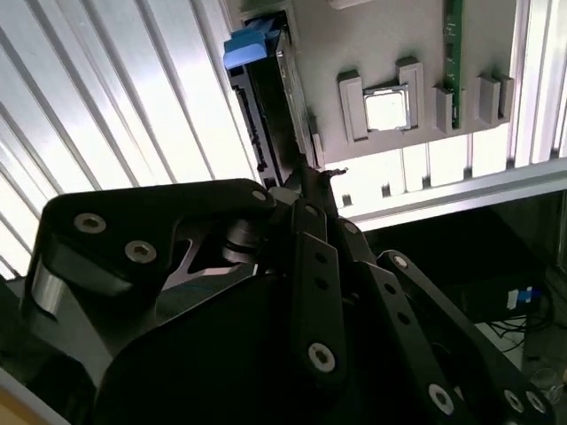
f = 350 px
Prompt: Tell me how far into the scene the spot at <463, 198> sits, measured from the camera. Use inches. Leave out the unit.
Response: 14.0

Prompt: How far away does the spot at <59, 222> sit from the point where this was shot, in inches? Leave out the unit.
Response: 2.8

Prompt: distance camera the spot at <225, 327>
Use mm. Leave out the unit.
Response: 70

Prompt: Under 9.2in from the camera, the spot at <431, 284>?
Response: Yep

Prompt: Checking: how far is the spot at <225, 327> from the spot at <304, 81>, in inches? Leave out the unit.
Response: 10.0

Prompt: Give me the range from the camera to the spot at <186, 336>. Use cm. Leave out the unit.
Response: 6.4

